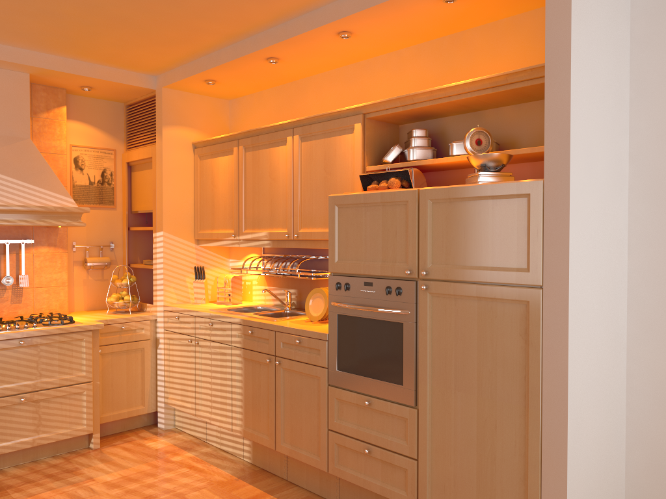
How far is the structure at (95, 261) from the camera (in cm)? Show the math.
Endpoints: (72, 247), (113, 247)
Physical span ~ 33.0 cm
Apparent span = 113 - 72 = 41 px
Focal length ~ 580 px
Distance from the camera = focal length * physical span / apparent span = 580 * 33.0 / 41 = 466.8 cm
